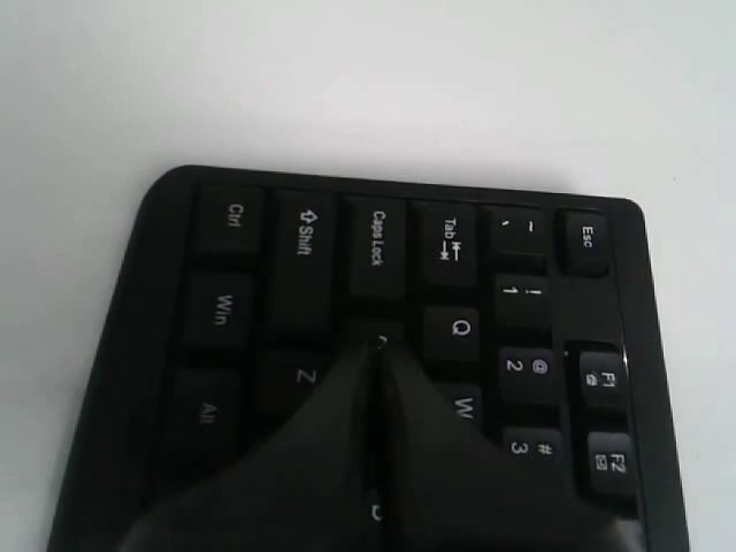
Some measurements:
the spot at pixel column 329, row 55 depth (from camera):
19.0 cm
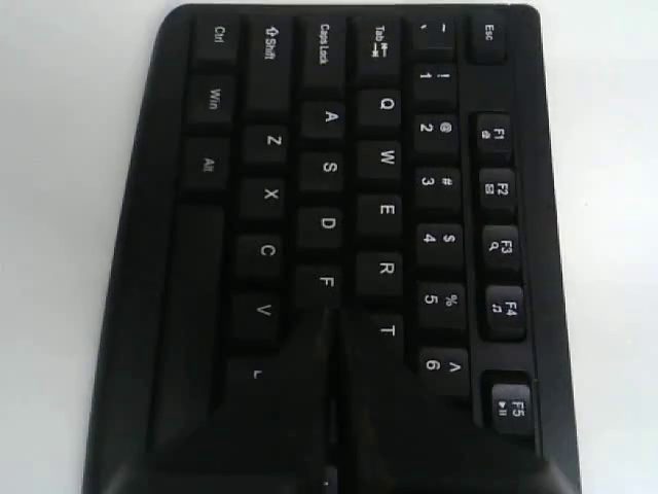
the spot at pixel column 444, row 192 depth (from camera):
16.3 cm
